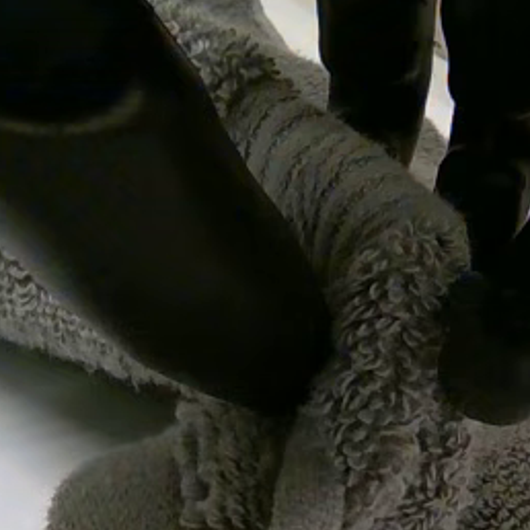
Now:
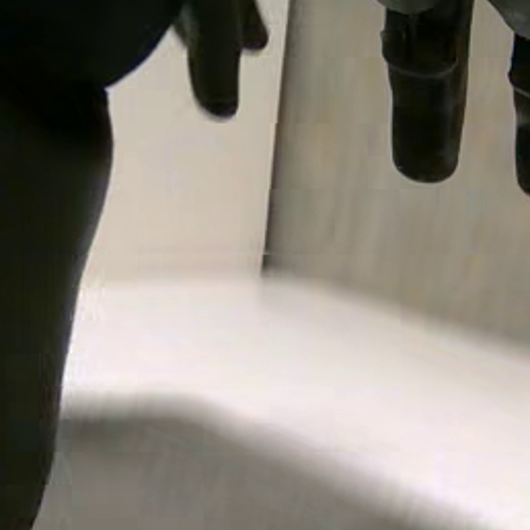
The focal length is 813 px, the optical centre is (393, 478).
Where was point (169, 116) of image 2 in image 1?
out of view
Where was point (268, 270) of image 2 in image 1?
out of view
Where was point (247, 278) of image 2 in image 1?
out of view
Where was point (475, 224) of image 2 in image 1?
out of view
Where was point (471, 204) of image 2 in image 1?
out of view
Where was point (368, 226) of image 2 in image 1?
out of view
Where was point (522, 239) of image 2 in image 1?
out of view
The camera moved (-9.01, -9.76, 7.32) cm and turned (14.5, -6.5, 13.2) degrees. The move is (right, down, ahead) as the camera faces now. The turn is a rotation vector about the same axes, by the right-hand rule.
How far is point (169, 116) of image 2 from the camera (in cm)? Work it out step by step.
Same point in image 1: out of view, so can't triangulate
Depth by eye ~ 75.5 cm
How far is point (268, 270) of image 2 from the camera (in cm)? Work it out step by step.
Same point in image 1: out of view, so can't triangulate
Depth by eye ~ 92.3 cm
